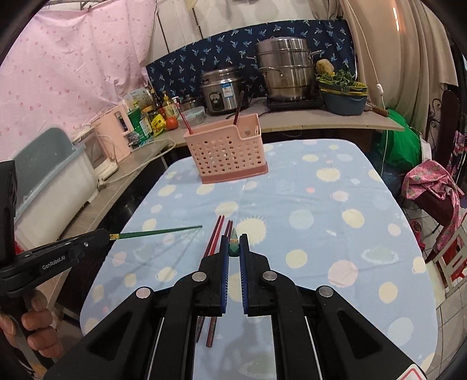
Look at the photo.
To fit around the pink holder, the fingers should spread 182 millimetres.
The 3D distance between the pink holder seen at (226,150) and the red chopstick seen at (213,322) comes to 365 millimetres.
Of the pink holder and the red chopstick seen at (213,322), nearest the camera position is the red chopstick.
